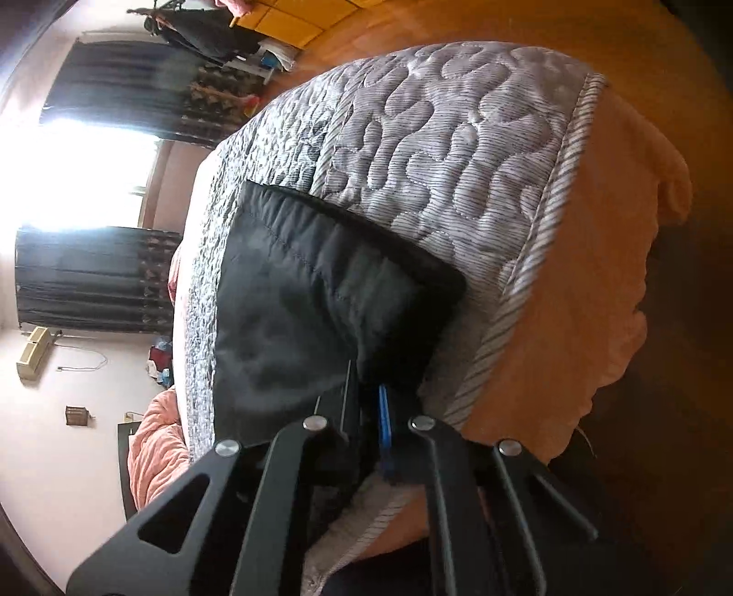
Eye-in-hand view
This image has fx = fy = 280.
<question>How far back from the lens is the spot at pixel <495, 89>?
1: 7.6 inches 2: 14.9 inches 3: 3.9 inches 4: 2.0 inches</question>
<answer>3</answer>
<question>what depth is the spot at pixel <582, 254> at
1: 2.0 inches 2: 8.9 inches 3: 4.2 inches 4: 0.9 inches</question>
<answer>3</answer>
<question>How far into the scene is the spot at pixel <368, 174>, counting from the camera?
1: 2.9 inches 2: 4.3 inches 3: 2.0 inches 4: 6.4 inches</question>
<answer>4</answer>
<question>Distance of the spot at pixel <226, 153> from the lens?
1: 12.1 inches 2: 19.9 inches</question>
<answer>2</answer>
